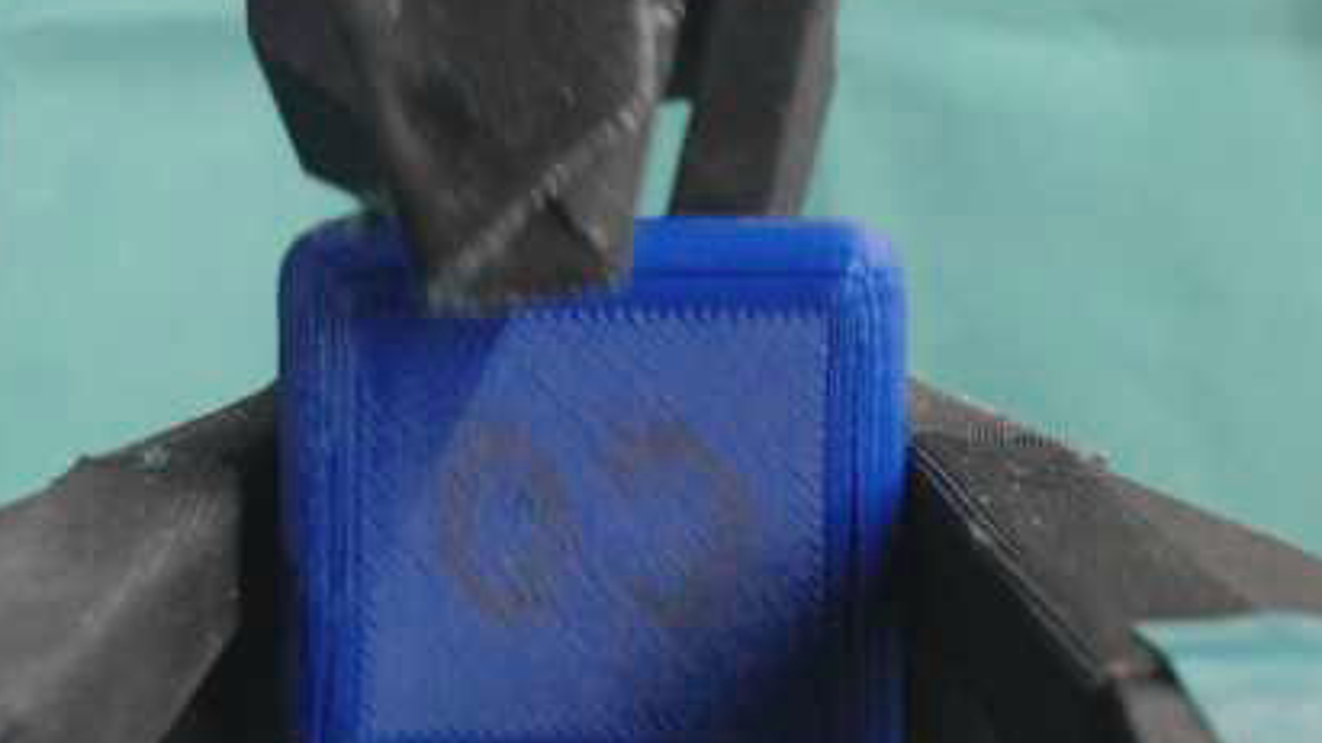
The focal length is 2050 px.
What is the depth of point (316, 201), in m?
0.562
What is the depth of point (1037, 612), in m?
0.115
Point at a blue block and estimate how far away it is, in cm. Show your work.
Location: (471, 564)
Opposite edges: (284, 514), (895, 514)
Apparent size = 895 - 284 = 611 px
Real size ≈ 4.2 cm
Depth = focal length * real size / apparent size = 2050 * 4.2 / 611 = 14.1 cm
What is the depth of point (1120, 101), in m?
0.594
